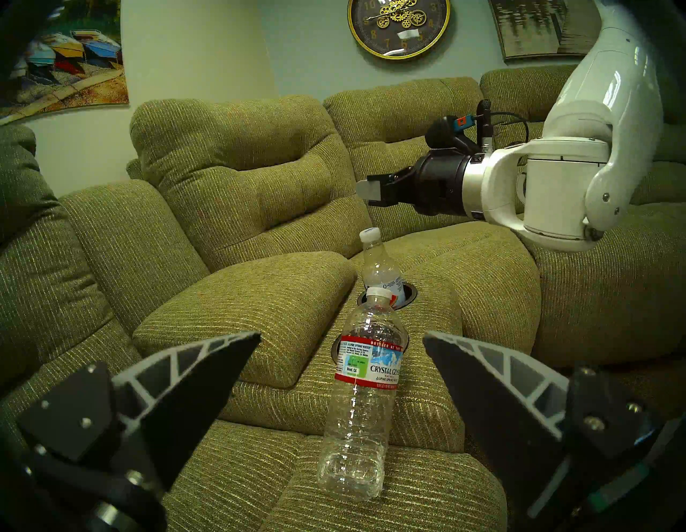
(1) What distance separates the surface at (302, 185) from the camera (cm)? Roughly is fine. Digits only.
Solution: 86
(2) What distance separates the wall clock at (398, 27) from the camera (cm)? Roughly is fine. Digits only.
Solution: 128
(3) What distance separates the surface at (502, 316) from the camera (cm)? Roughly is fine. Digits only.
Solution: 57
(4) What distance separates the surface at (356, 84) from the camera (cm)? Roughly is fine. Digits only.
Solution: 152
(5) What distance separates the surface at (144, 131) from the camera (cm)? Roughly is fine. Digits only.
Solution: 61
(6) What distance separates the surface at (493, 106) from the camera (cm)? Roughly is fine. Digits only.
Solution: 102
